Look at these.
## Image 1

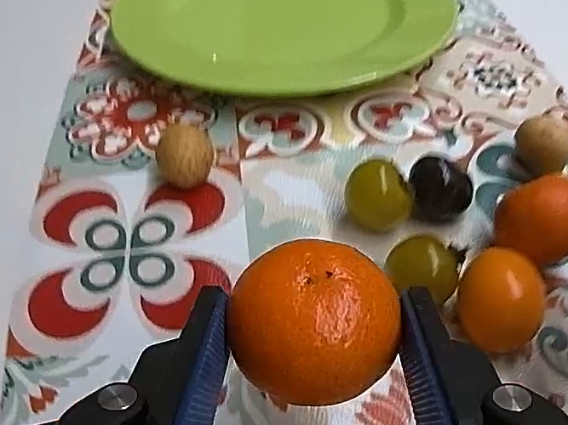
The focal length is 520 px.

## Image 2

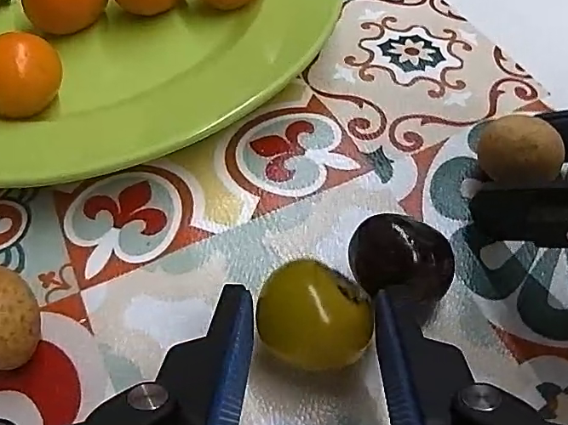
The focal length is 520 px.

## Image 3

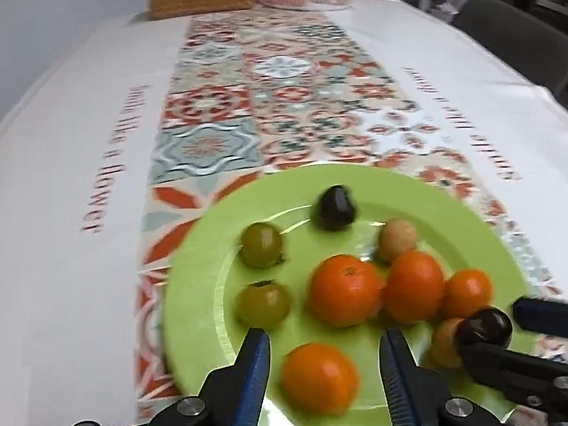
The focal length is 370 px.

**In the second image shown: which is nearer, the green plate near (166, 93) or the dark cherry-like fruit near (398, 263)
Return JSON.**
{"value": "dark cherry-like fruit"}

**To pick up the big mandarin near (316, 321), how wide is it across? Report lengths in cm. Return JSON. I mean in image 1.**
{"value_cm": 3.7}

